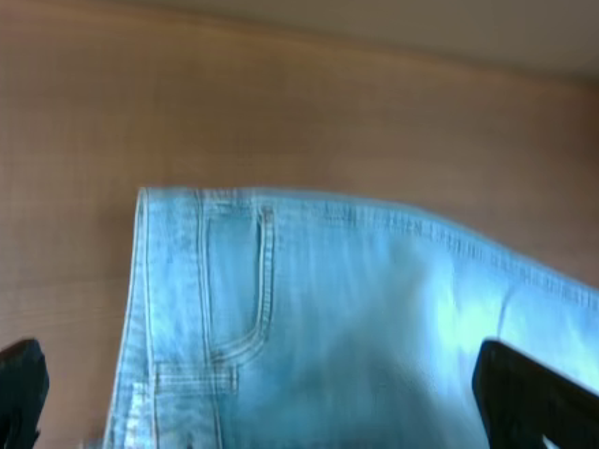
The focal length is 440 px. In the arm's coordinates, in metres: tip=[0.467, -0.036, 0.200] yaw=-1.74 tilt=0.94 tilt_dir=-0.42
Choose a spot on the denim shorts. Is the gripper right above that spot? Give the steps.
Denim shorts: at (319, 303)
Going straight down, the gripper lands at: (152, 395)
Gap right in the image ~ 0.118 m
Gap up in the image ~ 0.067 m
Image right, in the arm's axes = (cos(yaw), sin(yaw)) = (cos(-1.74), sin(-1.74)) = (-0.168, -0.986)
Image up, in the arm's axes = (-sin(yaw), cos(yaw)) = (0.986, -0.168)
Move = gap right * image right + gap up * image up = 0.118 * (-0.168, -0.986) + 0.067 * (0.986, -0.168) = (0.046, -0.128) m
New position = tip + move = (0.467, -0.036) + (0.046, -0.128) = (0.513, -0.164) m
Length of the move = sqrt(0.046**2 + (-0.128)**2) = 0.136 m
Lined up (within 0.02 m)? 0.136 >= 0.02, so no
